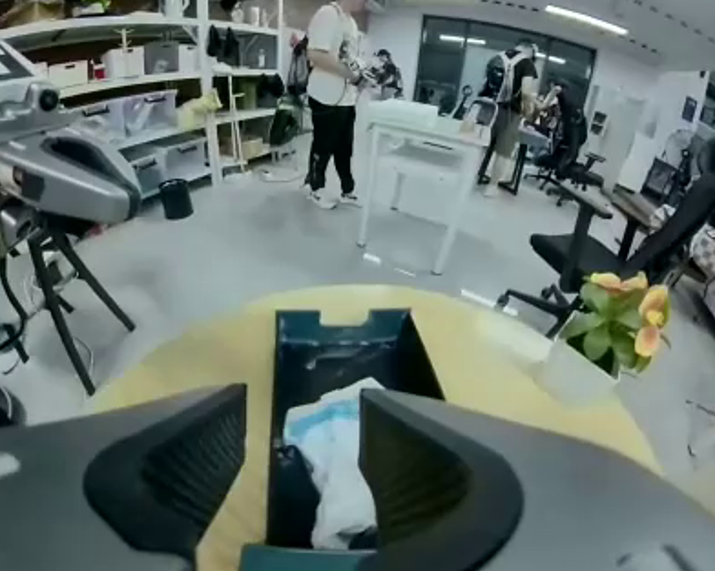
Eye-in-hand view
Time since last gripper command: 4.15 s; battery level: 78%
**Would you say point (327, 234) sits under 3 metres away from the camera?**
yes

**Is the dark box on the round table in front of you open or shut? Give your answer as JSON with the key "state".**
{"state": "open"}

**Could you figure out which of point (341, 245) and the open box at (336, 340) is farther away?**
point (341, 245)

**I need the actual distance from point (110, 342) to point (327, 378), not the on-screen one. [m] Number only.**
1.27

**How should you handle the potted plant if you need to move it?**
Grip the white pot gently and keep it upright, without squeezing the leaves or flowers.

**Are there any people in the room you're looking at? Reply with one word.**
Yes

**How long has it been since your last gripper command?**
It has been 4.15 s since my last gripper command.

